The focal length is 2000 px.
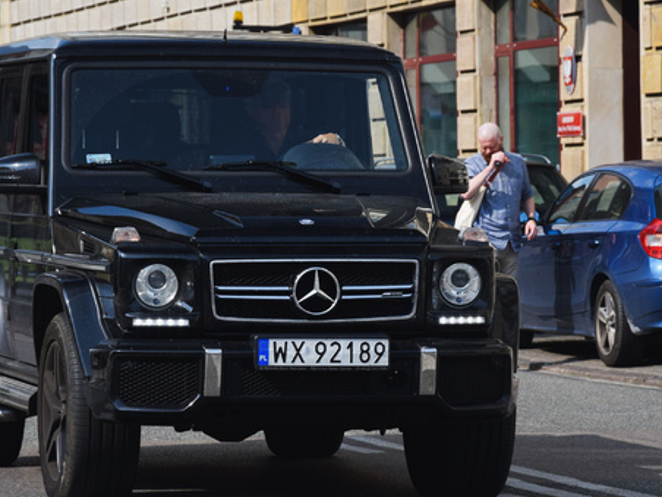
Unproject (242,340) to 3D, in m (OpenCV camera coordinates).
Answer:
(-0.33, 0.34, 7.37)

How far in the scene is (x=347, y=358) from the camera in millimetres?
7378

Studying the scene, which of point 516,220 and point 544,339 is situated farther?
point 544,339

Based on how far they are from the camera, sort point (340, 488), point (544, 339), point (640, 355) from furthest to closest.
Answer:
point (544, 339) > point (640, 355) > point (340, 488)

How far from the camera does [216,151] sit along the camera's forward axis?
8.48 metres

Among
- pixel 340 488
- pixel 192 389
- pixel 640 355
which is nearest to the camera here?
pixel 192 389

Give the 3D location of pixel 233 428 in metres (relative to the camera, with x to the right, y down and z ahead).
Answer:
(-0.38, 0.70, 7.77)

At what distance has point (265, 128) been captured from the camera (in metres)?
8.59

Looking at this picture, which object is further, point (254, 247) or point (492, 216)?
point (492, 216)

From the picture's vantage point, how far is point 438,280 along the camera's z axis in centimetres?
756

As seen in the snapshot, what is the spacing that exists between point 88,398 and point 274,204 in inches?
43.8

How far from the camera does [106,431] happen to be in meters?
7.49

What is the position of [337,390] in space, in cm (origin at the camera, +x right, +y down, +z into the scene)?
(2, 53, 742)

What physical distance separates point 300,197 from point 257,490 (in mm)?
1300

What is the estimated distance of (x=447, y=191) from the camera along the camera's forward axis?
8.64 m

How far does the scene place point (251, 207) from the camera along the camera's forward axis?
7789 millimetres

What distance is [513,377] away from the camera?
7.65 m

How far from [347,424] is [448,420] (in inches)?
15.6

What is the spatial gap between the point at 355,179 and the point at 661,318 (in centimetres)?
627

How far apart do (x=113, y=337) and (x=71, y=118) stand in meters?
1.48

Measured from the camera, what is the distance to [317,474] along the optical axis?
915cm

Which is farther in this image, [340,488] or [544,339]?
[544,339]

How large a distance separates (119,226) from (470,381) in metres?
1.45
